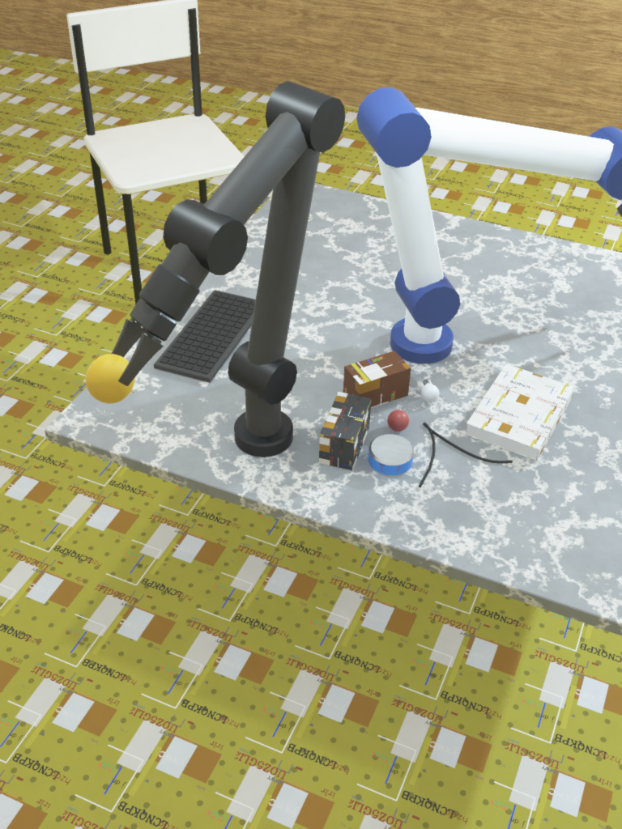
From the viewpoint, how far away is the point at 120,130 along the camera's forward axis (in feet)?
10.711

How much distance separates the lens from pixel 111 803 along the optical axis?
1.974 meters

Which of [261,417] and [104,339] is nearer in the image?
[261,417]

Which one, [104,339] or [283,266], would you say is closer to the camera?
[283,266]

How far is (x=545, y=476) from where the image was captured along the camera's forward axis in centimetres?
182.1

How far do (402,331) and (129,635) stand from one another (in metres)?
0.957

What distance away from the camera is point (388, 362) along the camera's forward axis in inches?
76.96

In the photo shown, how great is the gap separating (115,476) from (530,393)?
123.8 centimetres

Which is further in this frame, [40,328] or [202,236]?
[40,328]

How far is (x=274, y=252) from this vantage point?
1.627 meters

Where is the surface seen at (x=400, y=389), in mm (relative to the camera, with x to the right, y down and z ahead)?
(182, -50, 1968)

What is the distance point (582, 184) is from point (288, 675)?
264.5cm

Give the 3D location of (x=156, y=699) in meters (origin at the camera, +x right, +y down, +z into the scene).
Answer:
(-0.343, 0.633, 2.157)

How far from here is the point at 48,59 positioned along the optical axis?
16.089ft

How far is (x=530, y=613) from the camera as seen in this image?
235.3 centimetres

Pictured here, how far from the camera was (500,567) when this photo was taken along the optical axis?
65.11 inches

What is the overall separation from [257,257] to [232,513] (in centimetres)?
68.4
